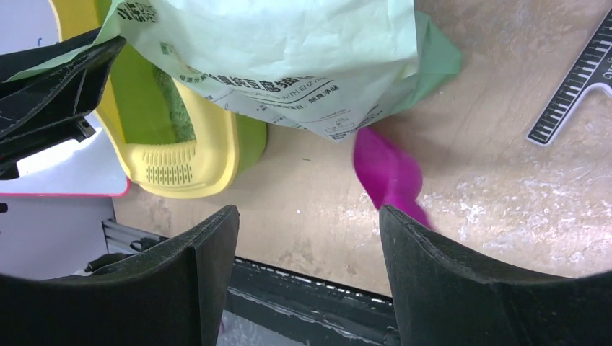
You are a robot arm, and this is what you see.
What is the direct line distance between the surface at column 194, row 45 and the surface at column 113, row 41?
I'd say 4.0 in.
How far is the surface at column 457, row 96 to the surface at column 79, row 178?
Estimated: 27.3 in.
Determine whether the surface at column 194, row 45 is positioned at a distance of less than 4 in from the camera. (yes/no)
no
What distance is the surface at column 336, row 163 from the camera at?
Maybe 15.6 in.
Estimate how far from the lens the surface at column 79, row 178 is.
Looks like 24.6 in.
